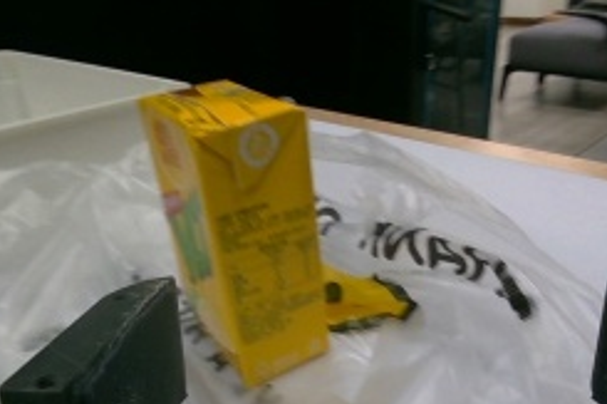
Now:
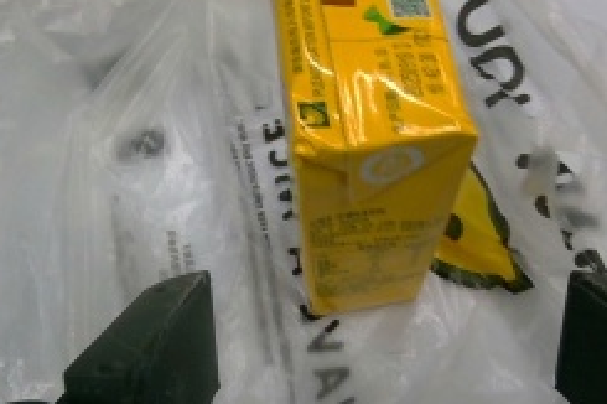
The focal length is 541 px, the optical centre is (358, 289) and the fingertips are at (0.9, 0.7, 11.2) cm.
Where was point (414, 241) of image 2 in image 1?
[300, 237]
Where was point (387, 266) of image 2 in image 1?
[289, 279]
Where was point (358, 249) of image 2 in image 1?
[259, 251]
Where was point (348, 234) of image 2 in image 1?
[247, 233]
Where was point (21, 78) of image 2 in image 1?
out of view
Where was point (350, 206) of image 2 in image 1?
[242, 201]
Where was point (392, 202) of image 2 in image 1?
[270, 192]
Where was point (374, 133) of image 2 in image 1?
[238, 118]
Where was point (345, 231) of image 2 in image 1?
[245, 230]
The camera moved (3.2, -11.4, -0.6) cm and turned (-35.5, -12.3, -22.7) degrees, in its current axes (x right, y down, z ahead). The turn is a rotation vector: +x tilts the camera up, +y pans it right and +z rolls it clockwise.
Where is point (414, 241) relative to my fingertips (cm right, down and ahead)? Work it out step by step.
Same point in image 1: (300, 237)
Lens distortion: small
Without the rotation = (300, 237) rotated by (35.5, 12.3, 22.7) degrees = (534, -173)
Disparity in y = -173 - 241 = -414 px
Pixels from centre = -173 - 289 = -462 px
Depth = (focal length · move down - pixels from centre · move ahead) / disparity = (541 · (-11.4) - (-462) · (-0.6)) / (-414) = (-6167.4 - 277.2) / (-414) = -6444.6 / (-414) = 15.6 cm
Right of the camera = (x - centre x) · depth / focal length = (414 - 358) · 15.6 / 541 = 1.6 cm
Down from the camera = (y - centre y) · depth / focal length = (241 - 289) · 15.6 / 541 = -1.4 cm
From the fingertips = (right, down, depth) - fingertips = (1.6, -1.4, 15.6) - (0.9, 0.7, 11.2) = (0.7, -2.1, 4.4) cm
Would the fingertips close on that exact spot? no
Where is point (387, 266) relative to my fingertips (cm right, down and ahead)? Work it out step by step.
Same point in image 1: (289, 279)
Lens distortion: small
Without the rotation = (289, 279) rotated by (35.5, 12.3, 22.7) degrees = (495, -111)
Disparity in y = -111 - 266 = -377 px
Pixels from centre = -111 - 289 = -400 px
Depth = (focal length · move down - pixels from centre · move ahead) / disparity = (541 · (-11.4) - (-400) · (-0.6)) / (-377) = (-6167.4 - 240) / (-377) = -6407.4 / (-377) = 17.0 cm
Right of the camera = (x - centre x) · depth / focal length = (387 - 358) · 17.0 / 541 = 0.9 cm
Down from the camera = (y - centre y) · depth / focal length = (266 - 289) · 17.0 / 541 = -0.7 cm
From the fingertips = (right, down, depth) - fingertips = (0.9, -0.7, 17.0) - (0.9, 0.7, 11.2) = (0.0, -1.4, 5.8) cm
Would the fingertips close on that exact spot? no
